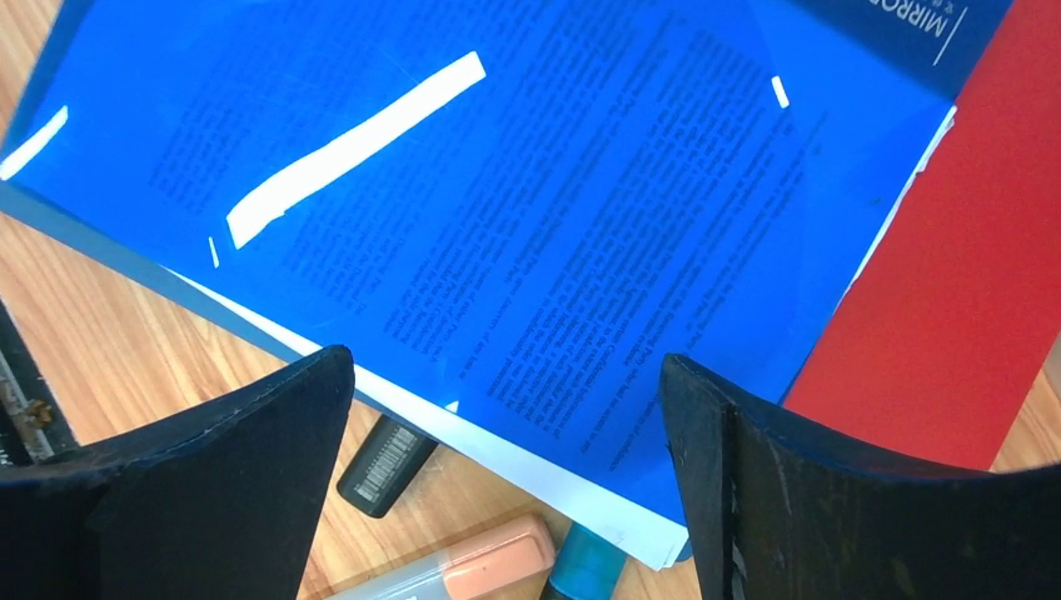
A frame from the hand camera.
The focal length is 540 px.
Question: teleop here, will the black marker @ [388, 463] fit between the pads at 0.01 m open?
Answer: no

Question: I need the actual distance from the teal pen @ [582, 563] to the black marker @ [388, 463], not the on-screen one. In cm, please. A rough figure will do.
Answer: 9 cm

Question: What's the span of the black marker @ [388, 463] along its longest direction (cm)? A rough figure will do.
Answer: 4 cm

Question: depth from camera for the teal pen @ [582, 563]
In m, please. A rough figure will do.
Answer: 0.22 m

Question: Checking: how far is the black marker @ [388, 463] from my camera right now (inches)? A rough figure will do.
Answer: 9 in

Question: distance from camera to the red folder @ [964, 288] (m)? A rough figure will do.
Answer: 0.21 m

